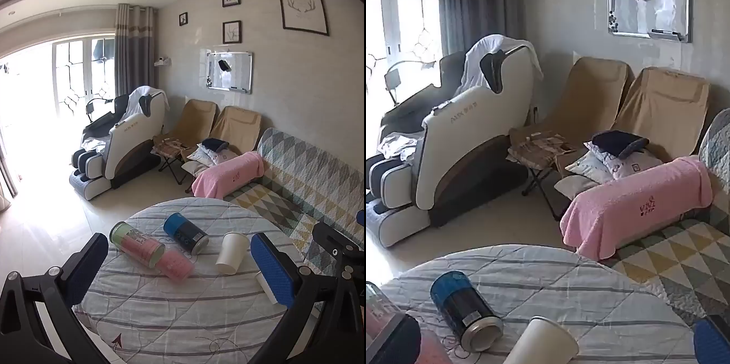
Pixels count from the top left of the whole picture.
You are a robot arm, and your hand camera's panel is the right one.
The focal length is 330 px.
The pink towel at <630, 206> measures 22.1 centimetres across.
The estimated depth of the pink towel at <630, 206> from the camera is 105.5 centimetres.
